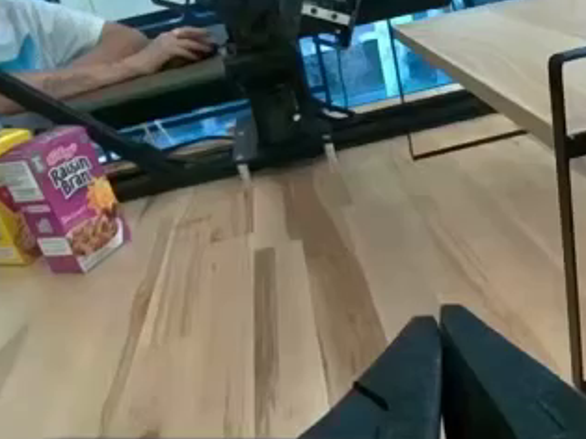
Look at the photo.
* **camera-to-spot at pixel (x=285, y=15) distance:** 54.2 cm
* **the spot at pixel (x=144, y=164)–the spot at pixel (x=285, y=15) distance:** 30.2 cm
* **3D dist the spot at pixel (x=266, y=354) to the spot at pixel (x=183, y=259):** 19.5 cm
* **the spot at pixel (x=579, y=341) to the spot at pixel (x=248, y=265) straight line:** 31.0 cm
